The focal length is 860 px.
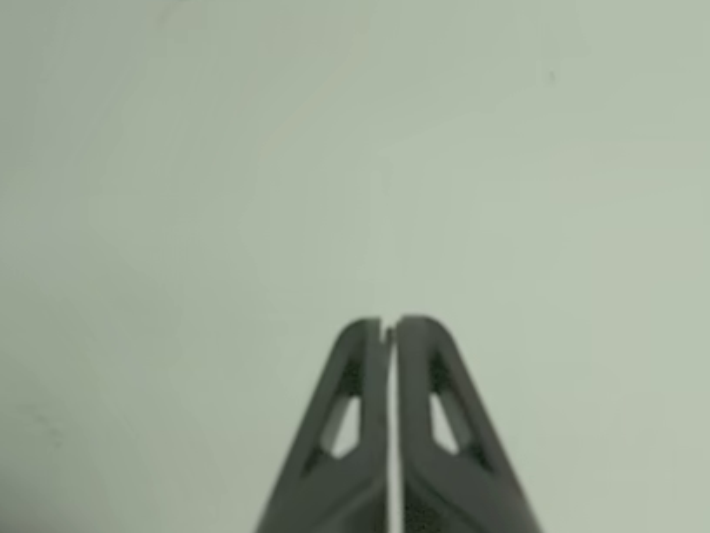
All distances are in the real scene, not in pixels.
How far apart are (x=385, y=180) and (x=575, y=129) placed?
131 millimetres

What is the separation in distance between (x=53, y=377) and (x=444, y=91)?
406 millimetres

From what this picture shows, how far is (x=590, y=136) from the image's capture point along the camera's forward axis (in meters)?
0.561

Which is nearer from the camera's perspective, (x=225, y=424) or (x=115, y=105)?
(x=115, y=105)

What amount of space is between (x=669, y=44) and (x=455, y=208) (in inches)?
6.94

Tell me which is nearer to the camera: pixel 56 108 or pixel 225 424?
pixel 56 108

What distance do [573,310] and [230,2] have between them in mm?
333

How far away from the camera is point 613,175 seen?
57.7 cm

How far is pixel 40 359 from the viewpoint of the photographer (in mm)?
706

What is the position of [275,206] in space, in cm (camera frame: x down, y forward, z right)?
(-4.2, 60.6, -5.8)

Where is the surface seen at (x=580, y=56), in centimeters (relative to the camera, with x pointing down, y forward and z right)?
(-13.1, 53.0, 14.0)

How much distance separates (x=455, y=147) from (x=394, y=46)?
8.2 cm

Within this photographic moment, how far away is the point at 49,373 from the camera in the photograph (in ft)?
2.343

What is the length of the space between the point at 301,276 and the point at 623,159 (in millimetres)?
244

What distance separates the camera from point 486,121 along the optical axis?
559 mm

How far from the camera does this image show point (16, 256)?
0.648 meters

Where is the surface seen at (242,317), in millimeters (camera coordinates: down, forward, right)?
(40, 667, -89)

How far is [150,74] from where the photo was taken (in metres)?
0.554

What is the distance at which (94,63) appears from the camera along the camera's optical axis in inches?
21.75

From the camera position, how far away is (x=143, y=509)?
2.635 feet

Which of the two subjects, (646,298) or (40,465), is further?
(40,465)
